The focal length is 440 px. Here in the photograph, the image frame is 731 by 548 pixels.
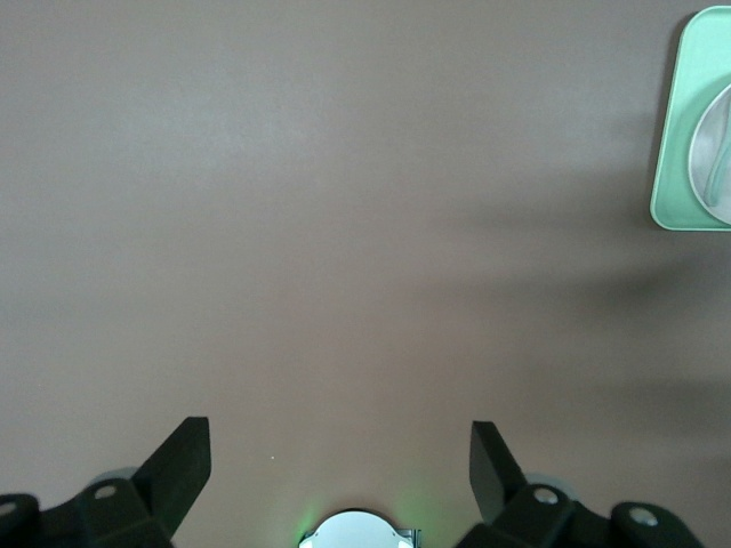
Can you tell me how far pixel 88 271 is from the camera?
0.620 m

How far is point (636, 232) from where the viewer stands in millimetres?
598

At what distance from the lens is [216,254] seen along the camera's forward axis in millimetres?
612

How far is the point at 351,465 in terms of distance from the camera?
2.269 ft

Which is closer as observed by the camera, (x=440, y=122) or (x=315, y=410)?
(x=440, y=122)

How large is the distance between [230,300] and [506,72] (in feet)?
1.561

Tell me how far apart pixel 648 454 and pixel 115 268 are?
0.842 meters

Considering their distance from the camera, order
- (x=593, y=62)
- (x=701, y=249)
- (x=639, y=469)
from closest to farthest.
1. (x=593, y=62)
2. (x=701, y=249)
3. (x=639, y=469)

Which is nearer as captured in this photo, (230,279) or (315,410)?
(230,279)

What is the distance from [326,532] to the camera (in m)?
0.702

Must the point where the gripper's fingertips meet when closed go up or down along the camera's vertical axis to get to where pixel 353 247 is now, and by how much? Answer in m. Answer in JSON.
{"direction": "up", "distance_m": 0.106}

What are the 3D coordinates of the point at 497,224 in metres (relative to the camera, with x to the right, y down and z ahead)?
(0.173, -0.074, 0.597)

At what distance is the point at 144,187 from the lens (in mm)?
591

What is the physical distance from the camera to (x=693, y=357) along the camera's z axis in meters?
0.641

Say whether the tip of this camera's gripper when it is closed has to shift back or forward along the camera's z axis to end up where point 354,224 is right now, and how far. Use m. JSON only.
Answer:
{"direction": "forward", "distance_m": 0.435}

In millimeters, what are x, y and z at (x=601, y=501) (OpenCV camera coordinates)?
(372, 357, 702)

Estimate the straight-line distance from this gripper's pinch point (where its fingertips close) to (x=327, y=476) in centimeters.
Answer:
59.2

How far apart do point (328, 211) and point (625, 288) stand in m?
0.427

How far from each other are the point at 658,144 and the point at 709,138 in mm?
58

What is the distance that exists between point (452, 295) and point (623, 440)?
358 millimetres

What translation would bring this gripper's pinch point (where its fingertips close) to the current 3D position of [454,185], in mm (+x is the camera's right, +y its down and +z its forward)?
(123, -186, 421)

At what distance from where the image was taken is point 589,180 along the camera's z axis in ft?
1.909

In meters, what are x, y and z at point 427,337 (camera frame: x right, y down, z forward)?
(0.084, 0.084, 0.637)

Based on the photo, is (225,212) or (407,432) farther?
(407,432)

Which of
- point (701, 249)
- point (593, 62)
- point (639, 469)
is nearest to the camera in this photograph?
point (593, 62)

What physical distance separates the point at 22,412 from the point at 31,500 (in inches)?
29.17

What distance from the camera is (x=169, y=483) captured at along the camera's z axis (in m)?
0.122
